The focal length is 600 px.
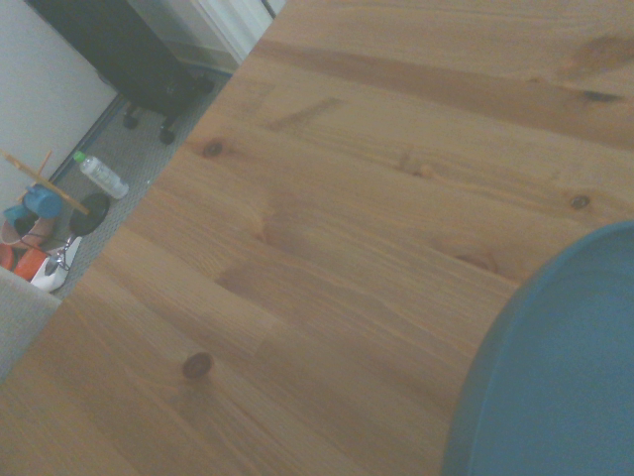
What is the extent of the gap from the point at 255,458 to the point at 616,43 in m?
0.368

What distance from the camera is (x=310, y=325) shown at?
0.418 metres

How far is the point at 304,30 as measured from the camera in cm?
57.1

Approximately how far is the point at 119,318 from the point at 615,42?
1.408 ft

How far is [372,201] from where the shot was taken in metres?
0.441

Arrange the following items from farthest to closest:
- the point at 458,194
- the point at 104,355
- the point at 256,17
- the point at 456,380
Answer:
the point at 256,17 → the point at 104,355 → the point at 458,194 → the point at 456,380

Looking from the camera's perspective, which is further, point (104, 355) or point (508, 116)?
point (104, 355)

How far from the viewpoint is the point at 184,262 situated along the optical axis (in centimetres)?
50.0

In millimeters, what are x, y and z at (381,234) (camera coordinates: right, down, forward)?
(46, -3, 425)

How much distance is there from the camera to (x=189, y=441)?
1.368 feet

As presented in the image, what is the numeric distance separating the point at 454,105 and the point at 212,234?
218 mm

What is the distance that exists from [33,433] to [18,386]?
0.055m

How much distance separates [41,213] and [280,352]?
4.365ft

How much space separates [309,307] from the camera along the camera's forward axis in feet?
1.394

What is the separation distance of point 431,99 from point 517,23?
0.280 feet

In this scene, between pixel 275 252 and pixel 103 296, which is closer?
pixel 275 252

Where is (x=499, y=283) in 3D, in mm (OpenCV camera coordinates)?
(113, 28, 371)

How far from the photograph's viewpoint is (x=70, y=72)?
1637 millimetres

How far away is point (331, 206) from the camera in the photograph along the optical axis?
457mm

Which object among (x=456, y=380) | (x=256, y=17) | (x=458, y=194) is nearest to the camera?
(x=456, y=380)

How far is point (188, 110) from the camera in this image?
5.392 feet

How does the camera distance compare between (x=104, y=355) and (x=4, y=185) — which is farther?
(x=4, y=185)

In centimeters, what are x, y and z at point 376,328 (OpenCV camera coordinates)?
(3.9, 6.0, 39.4)
